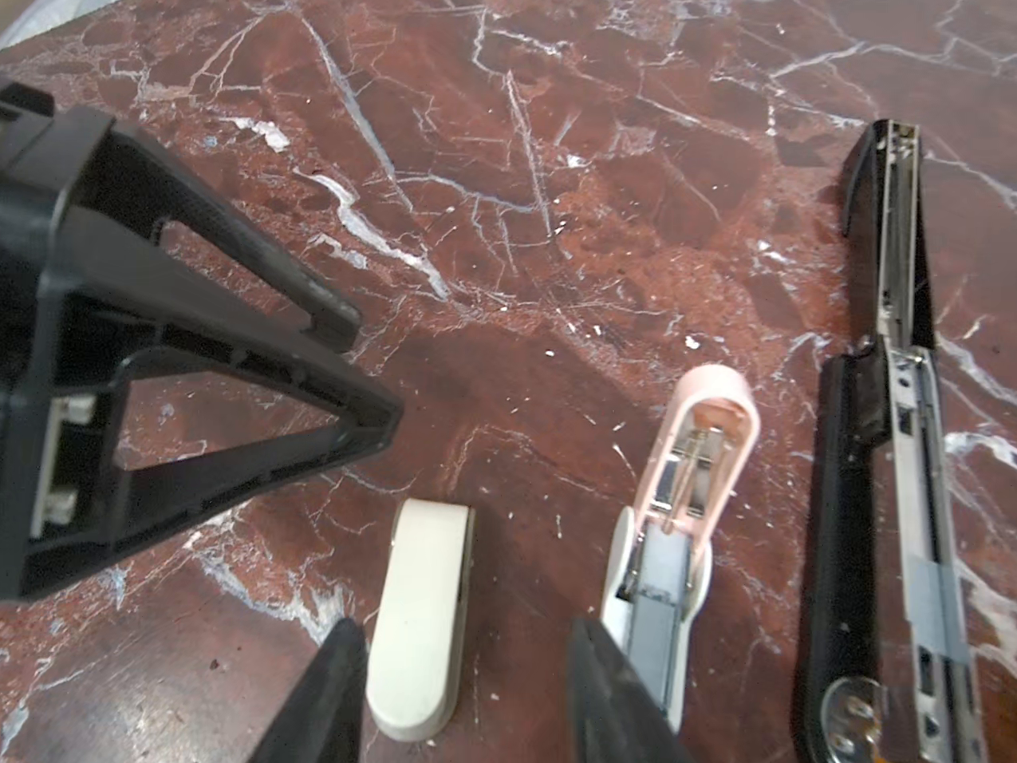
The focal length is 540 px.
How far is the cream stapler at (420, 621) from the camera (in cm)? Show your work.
Real size ≈ 2.6 cm
Opposite edges: (376, 617), (464, 625)
Size in the image = √((464 - 376)² + (625 - 617)²) = 88 px
Distance = focal length × real size / size in the image = 540 × 2.6 / 88 = 16.0 cm
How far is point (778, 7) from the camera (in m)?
0.394
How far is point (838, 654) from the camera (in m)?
0.173
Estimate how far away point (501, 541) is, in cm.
20.2
